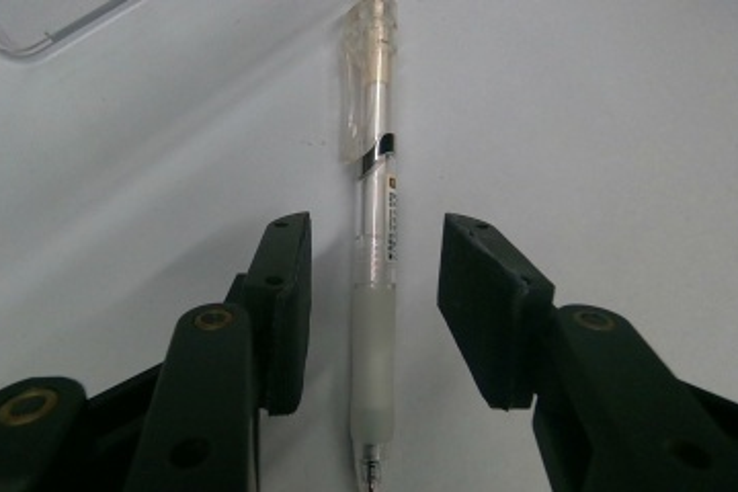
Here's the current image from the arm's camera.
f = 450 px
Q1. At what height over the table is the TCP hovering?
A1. 0.017 metres

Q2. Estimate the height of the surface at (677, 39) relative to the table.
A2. 0.000 metres

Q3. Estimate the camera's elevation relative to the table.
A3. 0.123 metres

